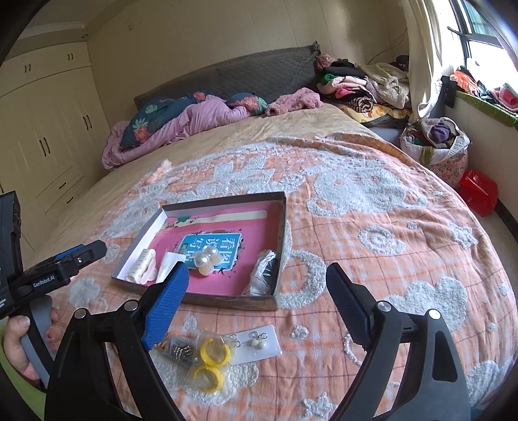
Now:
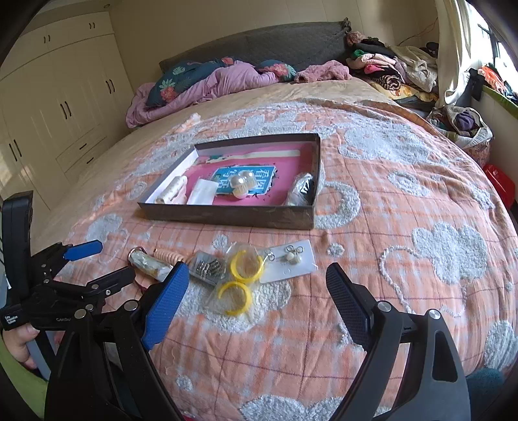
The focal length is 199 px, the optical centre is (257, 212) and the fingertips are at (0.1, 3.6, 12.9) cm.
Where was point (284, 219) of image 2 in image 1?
[247, 305]
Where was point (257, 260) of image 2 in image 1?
[224, 348]
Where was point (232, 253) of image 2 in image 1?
[201, 341]
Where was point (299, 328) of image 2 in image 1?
[267, 403]
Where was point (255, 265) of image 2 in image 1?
[223, 352]
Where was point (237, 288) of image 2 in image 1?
[208, 371]
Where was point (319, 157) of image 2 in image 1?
[284, 223]
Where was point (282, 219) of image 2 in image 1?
[246, 304]
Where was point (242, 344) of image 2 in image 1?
[219, 415]
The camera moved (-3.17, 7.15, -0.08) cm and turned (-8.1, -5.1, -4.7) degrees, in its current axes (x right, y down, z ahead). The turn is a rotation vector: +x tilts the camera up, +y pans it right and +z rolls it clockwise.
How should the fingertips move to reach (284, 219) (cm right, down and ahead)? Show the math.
Same point in image 1: (247, 305)
Lens distortion: too large to triangulate
Estimated depth ≈ 24.1 cm
Right of the camera = (x - centre x) * depth / focal length = (284 - 257) * 24.1 / 199 = 3.3 cm
Down from the camera = (y - centre y) * depth / focal length = (219 - 212) * 24.1 / 199 = 0.8 cm
From the fingertips = (right, down, depth) - fingertips = (3.3, 0.8, 24.1) - (0.1, 3.6, 12.9) = (3.2, -2.8, 11.2) cm
Between the fingers? no
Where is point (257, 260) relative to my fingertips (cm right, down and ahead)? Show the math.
Same point in image 1: (224, 348)
Lens distortion: too large to triangulate
Estimated depth ≈ 20.7 cm
Right of the camera = (x - centre x) * depth / focal length = (257 - 257) * 20.7 / 199 = 0.0 cm
Down from the camera = (y - centre y) * depth / focal length = (260 - 212) * 20.7 / 199 = 5.0 cm
From the fingertips = (right, down, depth) - fingertips = (0.0, 5.0, 20.7) - (0.1, 3.6, 12.9) = (-0.1, 1.4, 7.8) cm
Between the fingers? no
